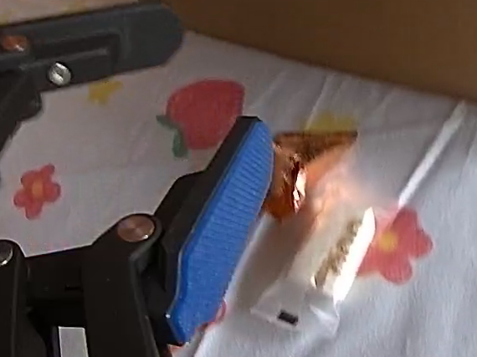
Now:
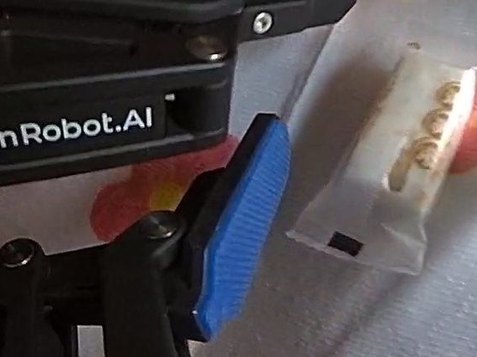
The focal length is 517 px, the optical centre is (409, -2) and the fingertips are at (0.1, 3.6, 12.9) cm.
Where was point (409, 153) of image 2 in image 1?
[328, 262]
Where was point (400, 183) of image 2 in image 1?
[322, 281]
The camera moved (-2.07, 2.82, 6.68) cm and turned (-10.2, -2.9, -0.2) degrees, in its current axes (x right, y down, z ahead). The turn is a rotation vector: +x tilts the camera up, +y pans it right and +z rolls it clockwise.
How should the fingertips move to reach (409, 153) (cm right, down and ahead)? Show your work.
Match in image 1: (328, 262)
Lens distortion: too large to triangulate
Depth by eye ~ 11.8 cm
Right of the camera = (x - centre x) * depth / focal length = (409 - 409) * 11.8 / 517 = 0.0 cm
Down from the camera = (y - centre y) * depth / focal length = (153 - (-2)) * 11.8 / 517 = 3.5 cm
Offset = (right, down, depth) - fingertips = (0.0, 3.5, 11.8) - (0.1, 3.6, 12.9) = (-0.1, -0.1, -1.1) cm
Between the fingers? yes
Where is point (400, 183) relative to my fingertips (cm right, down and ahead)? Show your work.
Match in image 1: (322, 281)
Lens distortion: too large to triangulate
Depth by eye ~ 11.2 cm
Right of the camera ~ -0.2 cm
Down from the camera ~ 4.2 cm
Offset = (right, down, depth) - fingertips = (-0.2, 4.2, 11.2) - (0.1, 3.6, 12.9) = (-0.3, 0.6, -1.7) cm
Between the fingers? yes
